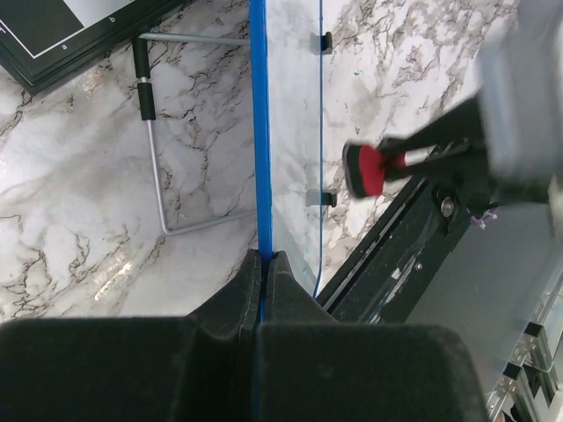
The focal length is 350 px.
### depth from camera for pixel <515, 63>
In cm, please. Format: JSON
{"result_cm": 8.3}

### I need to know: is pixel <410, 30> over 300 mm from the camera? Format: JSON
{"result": true}

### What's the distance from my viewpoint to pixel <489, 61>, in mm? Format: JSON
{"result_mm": 89}

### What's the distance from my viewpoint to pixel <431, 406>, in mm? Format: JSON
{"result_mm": 29}

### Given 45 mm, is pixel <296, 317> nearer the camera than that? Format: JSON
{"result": false}

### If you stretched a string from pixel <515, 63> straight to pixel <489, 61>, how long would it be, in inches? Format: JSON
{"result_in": 0.3}

